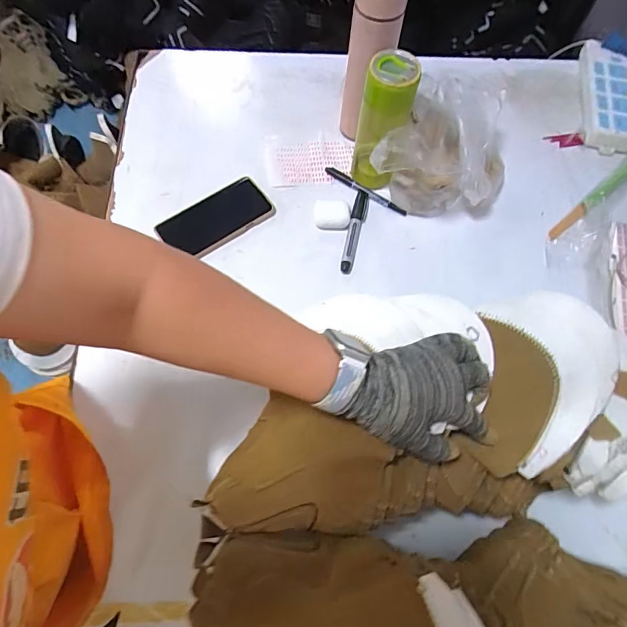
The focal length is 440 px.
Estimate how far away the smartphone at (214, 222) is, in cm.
63.0
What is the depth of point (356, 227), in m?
0.627
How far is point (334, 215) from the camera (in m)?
0.634
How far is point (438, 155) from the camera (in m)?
0.562
